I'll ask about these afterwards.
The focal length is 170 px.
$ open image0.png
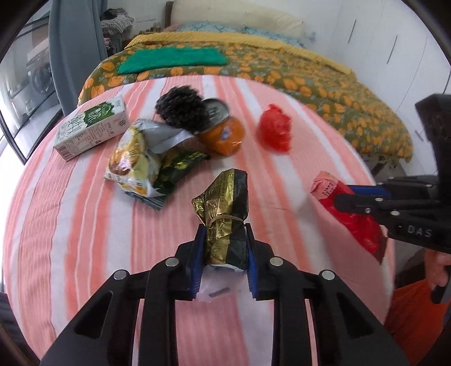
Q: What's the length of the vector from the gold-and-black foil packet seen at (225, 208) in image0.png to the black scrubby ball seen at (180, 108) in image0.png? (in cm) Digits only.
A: 9.2
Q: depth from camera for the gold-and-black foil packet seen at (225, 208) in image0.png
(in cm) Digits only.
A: 11.3
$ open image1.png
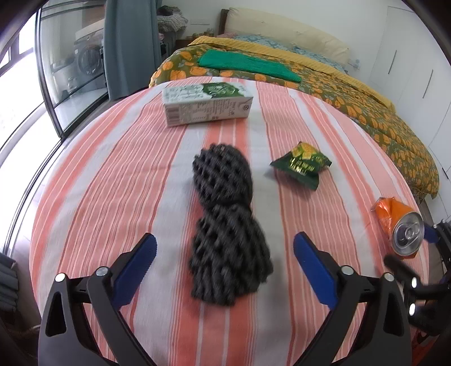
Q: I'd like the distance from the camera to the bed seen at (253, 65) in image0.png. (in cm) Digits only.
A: 44.4
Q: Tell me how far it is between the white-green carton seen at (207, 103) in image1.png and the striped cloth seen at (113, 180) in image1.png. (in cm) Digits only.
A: 14.5
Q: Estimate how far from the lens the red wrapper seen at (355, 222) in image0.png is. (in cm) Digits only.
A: 13.3
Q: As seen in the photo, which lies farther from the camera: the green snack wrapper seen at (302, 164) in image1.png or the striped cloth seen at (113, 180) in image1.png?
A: green snack wrapper
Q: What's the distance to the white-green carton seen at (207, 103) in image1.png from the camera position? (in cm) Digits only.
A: 19.8
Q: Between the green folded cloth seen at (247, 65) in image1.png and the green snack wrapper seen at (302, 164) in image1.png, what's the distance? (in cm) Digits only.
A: 48.9
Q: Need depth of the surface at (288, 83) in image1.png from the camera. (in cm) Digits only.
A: 41.9
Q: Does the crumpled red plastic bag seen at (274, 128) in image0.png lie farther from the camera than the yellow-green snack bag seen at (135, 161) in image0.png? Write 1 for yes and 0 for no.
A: 1
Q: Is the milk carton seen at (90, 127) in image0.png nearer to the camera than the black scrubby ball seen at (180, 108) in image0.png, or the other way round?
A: black scrubby ball
